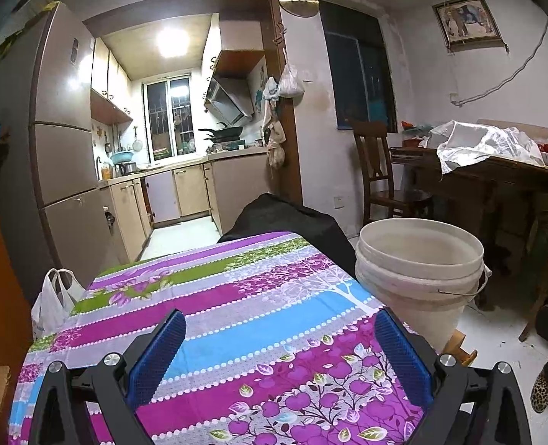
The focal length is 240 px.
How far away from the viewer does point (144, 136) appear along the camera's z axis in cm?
304.3

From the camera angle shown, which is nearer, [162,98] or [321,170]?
[321,170]

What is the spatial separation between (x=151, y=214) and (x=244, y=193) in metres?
1.833

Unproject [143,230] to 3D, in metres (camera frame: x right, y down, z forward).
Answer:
(-1.425, 0.058, 2.289)

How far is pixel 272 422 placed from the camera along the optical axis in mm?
159

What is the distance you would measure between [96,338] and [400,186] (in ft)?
7.237

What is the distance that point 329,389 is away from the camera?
0.623ft

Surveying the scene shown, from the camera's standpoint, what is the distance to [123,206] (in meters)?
1.730

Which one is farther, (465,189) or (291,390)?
(465,189)

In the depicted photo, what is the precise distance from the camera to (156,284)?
437 mm

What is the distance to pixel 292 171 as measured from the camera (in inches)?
65.32

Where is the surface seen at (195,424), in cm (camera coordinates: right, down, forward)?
(-7.9, 19.5, 15.7)

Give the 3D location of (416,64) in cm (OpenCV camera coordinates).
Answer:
(135.4, -159.5, 159.1)

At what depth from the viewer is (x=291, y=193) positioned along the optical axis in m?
1.731

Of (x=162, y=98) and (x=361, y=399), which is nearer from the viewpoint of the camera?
(x=361, y=399)

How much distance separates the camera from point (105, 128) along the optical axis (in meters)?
2.464

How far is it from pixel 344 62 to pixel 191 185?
2.388 m

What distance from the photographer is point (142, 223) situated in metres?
2.280

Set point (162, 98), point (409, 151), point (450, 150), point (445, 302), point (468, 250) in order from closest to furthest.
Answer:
1. point (445, 302)
2. point (468, 250)
3. point (450, 150)
4. point (409, 151)
5. point (162, 98)

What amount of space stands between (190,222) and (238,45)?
7.450ft

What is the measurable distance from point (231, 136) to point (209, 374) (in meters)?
2.327

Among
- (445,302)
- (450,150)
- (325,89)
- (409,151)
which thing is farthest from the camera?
(325,89)

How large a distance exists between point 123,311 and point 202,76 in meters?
3.666
